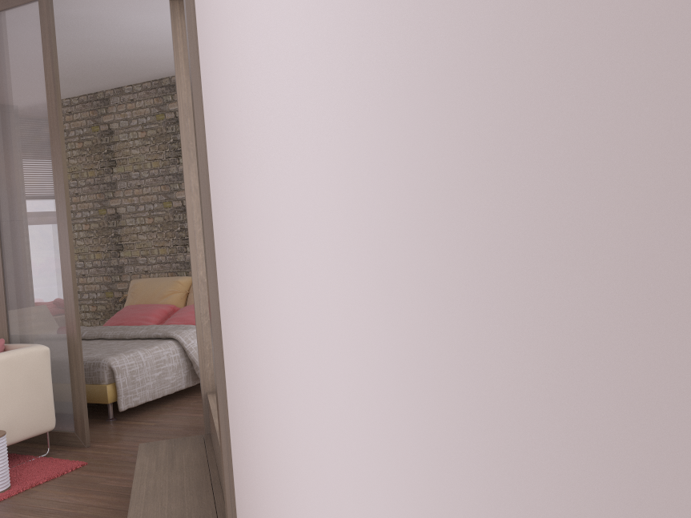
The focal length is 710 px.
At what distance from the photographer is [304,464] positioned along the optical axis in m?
0.86

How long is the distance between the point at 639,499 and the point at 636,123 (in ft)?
0.38

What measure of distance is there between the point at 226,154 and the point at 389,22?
119 cm

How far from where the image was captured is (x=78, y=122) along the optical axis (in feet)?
28.2

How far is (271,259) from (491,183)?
72 centimetres

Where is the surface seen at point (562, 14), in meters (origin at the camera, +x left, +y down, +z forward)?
(-0.07, -0.08, 0.24)

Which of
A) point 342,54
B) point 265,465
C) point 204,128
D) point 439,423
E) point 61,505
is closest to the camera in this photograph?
point 439,423

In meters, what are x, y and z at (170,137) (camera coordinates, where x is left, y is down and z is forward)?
(1.97, -1.38, 8.00)

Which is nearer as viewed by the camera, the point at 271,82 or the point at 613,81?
the point at 613,81

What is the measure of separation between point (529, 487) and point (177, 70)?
13.4ft

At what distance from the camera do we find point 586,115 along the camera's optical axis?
0.76 feet

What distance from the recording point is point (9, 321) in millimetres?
5222

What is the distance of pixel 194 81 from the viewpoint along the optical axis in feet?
7.32

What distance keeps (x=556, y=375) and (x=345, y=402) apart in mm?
367

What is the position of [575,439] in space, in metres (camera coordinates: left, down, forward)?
(-0.08, 0.06, 0.26)

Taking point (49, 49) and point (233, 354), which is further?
point (49, 49)

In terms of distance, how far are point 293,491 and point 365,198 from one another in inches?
23.7

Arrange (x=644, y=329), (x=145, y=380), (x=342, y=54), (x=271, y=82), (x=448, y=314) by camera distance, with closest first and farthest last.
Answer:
1. (x=644, y=329)
2. (x=448, y=314)
3. (x=342, y=54)
4. (x=271, y=82)
5. (x=145, y=380)

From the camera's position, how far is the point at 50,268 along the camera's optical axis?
197 inches

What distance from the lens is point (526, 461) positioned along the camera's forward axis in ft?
0.97

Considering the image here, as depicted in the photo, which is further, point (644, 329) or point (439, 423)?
point (439, 423)

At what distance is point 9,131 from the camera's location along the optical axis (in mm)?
5091

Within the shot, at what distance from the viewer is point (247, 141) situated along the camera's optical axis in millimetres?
1162
